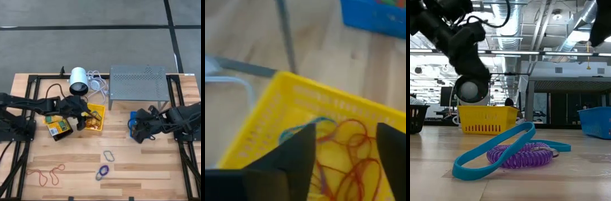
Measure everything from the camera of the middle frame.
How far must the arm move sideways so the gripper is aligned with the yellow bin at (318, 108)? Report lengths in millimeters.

Left by 26 millimetres.

